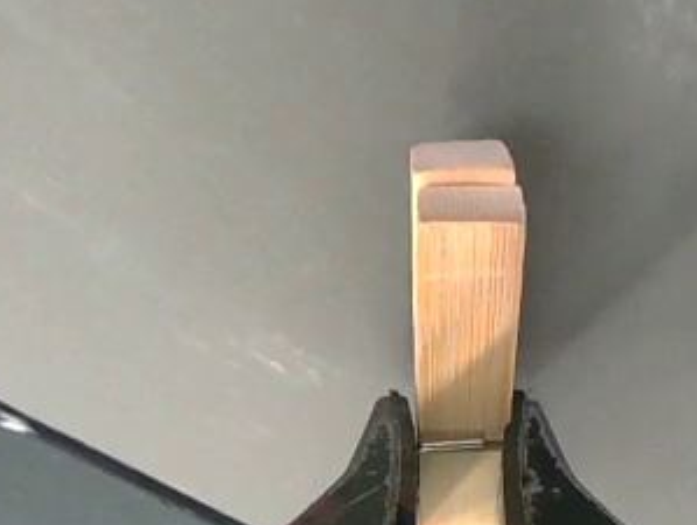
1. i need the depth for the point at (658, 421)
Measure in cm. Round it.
Close to 16 centimeters.
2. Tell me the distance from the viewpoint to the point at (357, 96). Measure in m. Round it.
About 0.13 meters.
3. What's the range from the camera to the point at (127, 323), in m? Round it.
It's about 0.16 meters away.
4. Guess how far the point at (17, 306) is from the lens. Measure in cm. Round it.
Approximately 16 centimeters.
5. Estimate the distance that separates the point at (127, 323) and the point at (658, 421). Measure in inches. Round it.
They're about 4 inches apart.
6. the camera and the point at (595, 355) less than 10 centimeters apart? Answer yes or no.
no
